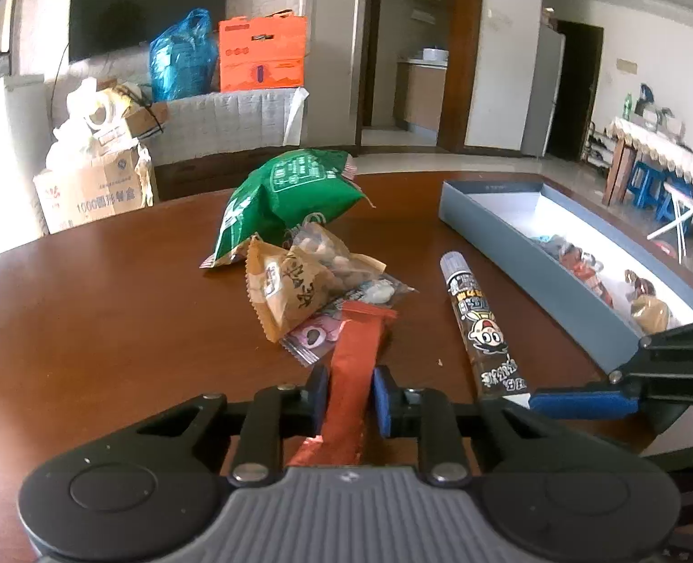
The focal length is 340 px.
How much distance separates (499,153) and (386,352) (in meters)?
3.38

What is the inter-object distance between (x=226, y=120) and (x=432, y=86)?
2.34 metres

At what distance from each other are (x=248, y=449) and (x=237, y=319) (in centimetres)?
15.4

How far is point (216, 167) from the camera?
1.57 metres

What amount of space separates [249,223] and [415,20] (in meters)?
4.08

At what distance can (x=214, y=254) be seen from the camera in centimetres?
26.0

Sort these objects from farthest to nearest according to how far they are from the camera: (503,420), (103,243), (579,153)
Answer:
(579,153) → (103,243) → (503,420)

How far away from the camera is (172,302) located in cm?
22.3

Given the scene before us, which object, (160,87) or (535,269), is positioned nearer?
(535,269)

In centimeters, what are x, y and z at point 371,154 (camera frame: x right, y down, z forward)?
(18.7, -94.4, 238.5)

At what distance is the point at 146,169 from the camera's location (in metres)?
1.01

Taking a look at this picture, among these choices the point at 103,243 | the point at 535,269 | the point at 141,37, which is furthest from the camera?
the point at 141,37

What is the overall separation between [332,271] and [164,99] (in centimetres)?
166.9

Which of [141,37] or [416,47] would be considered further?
[416,47]

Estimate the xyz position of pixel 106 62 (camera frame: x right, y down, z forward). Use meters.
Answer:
(-1.366, -1.272, 1.241)

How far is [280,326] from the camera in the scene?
19.5cm

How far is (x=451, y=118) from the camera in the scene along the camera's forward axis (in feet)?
8.70

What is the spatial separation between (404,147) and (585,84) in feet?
11.11

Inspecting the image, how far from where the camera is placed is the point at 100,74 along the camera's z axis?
1.26m

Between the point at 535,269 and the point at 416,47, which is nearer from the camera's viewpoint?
the point at 535,269

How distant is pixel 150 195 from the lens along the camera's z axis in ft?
3.60

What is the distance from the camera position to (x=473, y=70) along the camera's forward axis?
2.31 metres

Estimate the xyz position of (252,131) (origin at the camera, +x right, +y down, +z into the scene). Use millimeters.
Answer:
(-472, -762, 1545)
